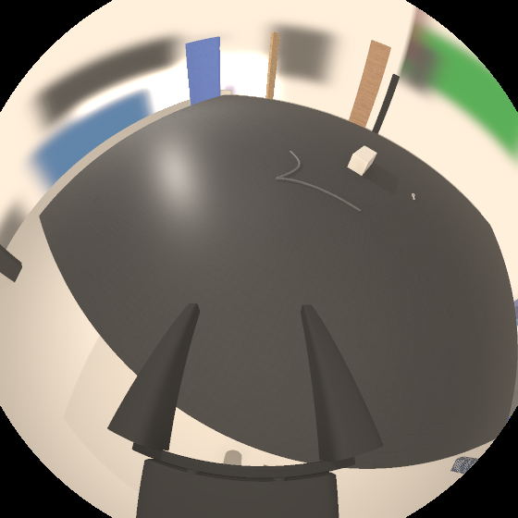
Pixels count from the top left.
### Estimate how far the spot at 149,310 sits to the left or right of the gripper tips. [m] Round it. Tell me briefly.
Roughly 0.14 m to the left for the spot at 149,310.

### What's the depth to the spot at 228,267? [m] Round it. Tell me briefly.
0.25 m or so.

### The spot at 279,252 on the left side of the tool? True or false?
False

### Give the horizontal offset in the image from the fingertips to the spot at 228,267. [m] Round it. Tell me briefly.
0.04 m to the left, more or less.

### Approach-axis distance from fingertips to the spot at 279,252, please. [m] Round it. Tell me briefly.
Something like 0.14 m.

